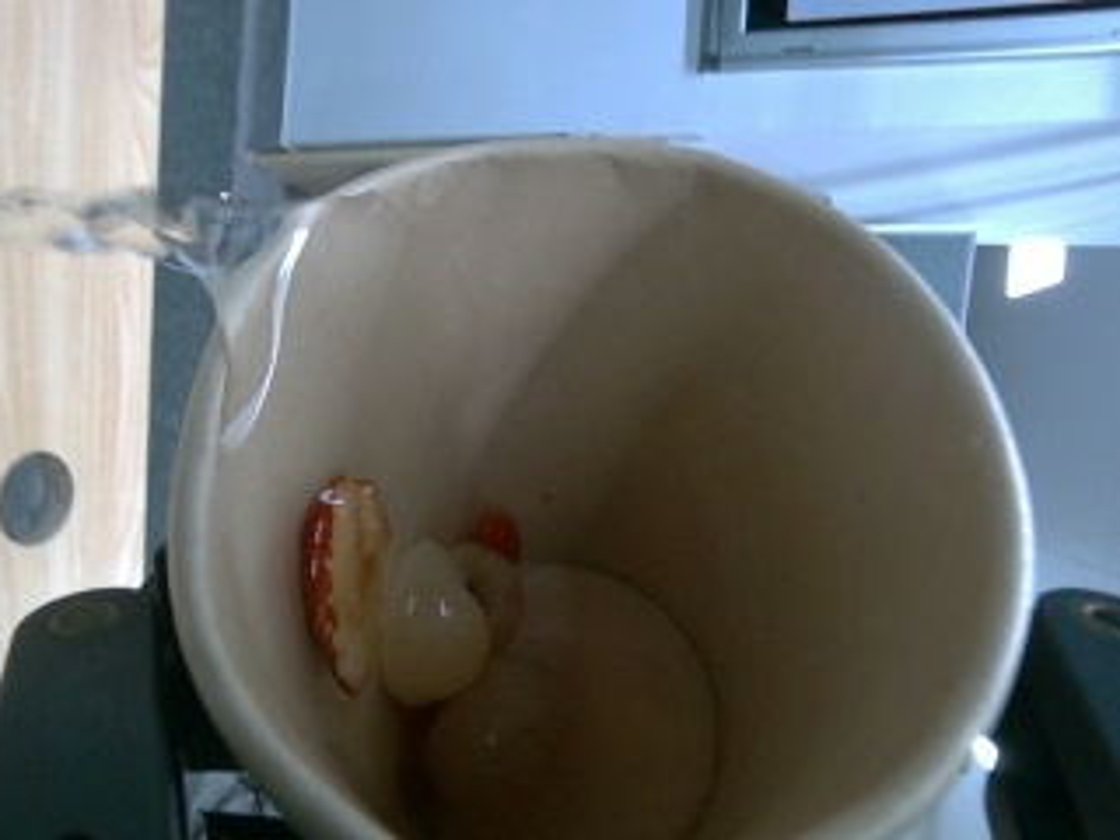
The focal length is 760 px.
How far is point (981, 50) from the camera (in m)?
1.20
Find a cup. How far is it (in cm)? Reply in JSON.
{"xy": [764, 400], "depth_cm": 10.2}
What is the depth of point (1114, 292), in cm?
180.1
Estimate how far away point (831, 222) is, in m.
0.09
